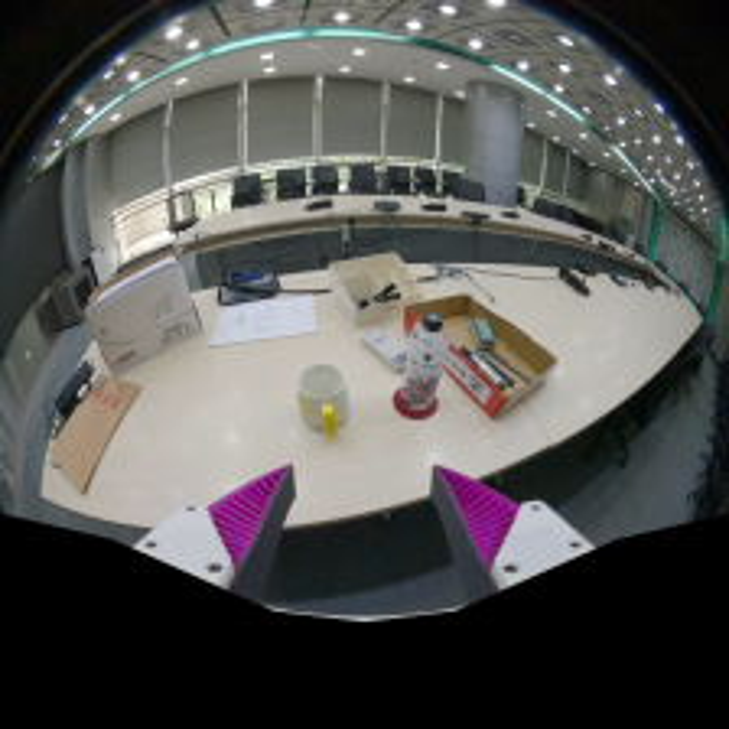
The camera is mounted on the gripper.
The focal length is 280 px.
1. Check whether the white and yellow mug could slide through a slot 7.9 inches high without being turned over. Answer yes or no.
Yes
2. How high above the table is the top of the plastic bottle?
The top of the plastic bottle is 7.5 inches above the table.
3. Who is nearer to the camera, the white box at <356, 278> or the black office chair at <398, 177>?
Comparing the white box at <356, 278> and the black office chair at <398, 177>, the smaller distance from the camera belongs to the white box.
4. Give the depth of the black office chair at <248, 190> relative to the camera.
The black office chair at <248, 190> lies at roughly 144.9 inches from the camera.
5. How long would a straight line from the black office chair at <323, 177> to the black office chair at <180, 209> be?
Measured in 3D, the distance from the black office chair at <323, 177> to the black office chair at <180, 209> is 108.3 inches.
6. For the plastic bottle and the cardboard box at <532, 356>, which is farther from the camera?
In terms of distance to the camera, between the plastic bottle and the cardboard box at <532, 356> the larger belongs to the cardboard box.
